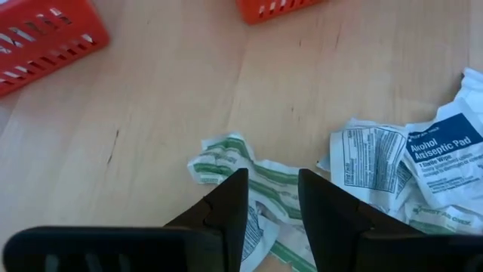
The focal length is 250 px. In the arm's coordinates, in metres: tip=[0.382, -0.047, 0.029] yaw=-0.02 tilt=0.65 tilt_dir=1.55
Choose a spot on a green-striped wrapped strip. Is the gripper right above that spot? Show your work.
Green-striped wrapped strip: at (266, 185)
Spot straight below the gripper: (261, 187)
Error right in the image ≈ 0.002 m
Error up in the image ≈ 0.002 m
Image right, in the arm's axes = (cos(yaw), sin(yaw)) = (cos(-0.02), sin(-0.02)) = (1.000, -0.020)
Image up, in the arm's axes = (-sin(yaw), cos(yaw)) = (0.020, 1.000)
Move = error right × image right + error up × image up = 0.002 × (1.000, -0.020) + 0.002 × (0.020, 1.000) = (0.002, 0.002) m
Target = tip + move = (0.382, -0.047) + (0.002, 0.002) = (0.384, -0.045) m
Length of the move = √(0.002² + 0.002²) = 0.003 m
Lined up (within 0.02 m)? 0.003 < 0.02, so yes
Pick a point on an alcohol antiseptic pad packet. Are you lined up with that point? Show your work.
Alcohol antiseptic pad packet: at (447, 154)
Spot straight below the gripper: (261, 187)
Error right in the image ≈ 0.103 m
Error up in the image ≈ 0.017 m
Image right, in the arm's axes = (cos(yaw), sin(yaw)) = (cos(-0.02), sin(-0.02)) = (1.000, -0.020)
Image up, in the arm's axes = (-sin(yaw), cos(yaw)) = (0.020, 1.000)
Move = error right × image right + error up × image up = 0.103 × (1.000, -0.020) + 0.017 × (0.020, 1.000) = (0.103, 0.015) m
Target = tip + move = (0.382, -0.047) + (0.103, 0.015) = (0.485, -0.032) m
Length of the move = √(0.103² + 0.015²) = 0.104 m
Lined up (within 0.02 m)? 0.104 ≥ 0.02, so no
